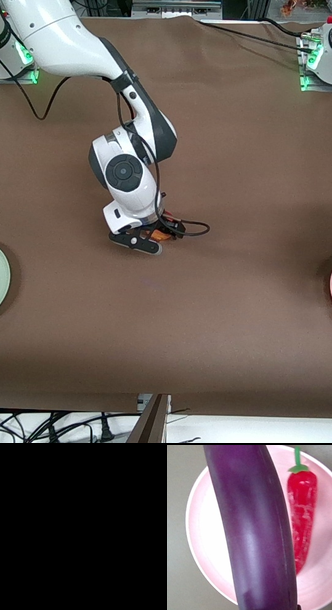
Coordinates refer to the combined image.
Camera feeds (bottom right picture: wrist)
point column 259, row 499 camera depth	10.2cm
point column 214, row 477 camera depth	10.9cm
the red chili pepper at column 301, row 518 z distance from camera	21.1cm
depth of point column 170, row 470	28.3cm
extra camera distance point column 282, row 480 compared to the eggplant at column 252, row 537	12.7cm
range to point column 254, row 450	10.3cm
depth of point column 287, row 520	11.2cm
